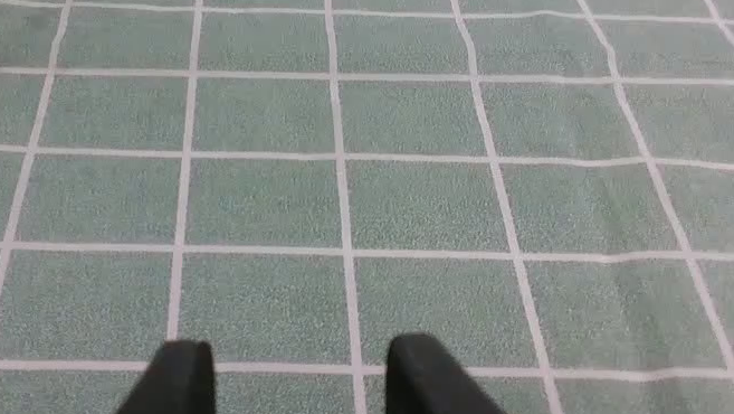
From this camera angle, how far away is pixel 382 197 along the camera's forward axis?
0.276 m

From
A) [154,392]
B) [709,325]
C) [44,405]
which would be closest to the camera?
[154,392]

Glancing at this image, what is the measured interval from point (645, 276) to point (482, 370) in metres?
0.053

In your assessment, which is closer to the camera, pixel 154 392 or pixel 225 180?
pixel 154 392

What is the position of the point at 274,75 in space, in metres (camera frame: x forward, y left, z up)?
(0.307, 0.028, 0.040)

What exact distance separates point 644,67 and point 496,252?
9.5cm

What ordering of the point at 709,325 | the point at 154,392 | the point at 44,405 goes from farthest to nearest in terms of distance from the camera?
the point at 709,325, the point at 44,405, the point at 154,392

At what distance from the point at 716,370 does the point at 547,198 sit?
60 millimetres

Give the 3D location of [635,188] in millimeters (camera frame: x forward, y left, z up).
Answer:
(288, -72, 5)

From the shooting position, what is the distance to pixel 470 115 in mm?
302

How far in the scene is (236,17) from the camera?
326 mm

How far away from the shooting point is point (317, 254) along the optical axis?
0.856 feet

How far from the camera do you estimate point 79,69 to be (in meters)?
0.301

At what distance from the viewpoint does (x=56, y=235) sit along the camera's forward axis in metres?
0.256

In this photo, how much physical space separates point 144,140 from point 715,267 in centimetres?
15.4

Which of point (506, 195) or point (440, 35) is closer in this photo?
point (506, 195)

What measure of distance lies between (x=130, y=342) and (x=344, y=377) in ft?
0.167

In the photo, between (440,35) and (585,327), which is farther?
(440,35)

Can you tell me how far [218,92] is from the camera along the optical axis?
300 mm

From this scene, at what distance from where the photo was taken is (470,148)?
29.3cm

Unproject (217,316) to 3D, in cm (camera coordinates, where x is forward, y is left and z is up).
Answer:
(24.5, 3.6, -2.7)

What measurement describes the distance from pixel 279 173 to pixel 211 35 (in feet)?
0.215

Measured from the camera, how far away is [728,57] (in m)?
0.332
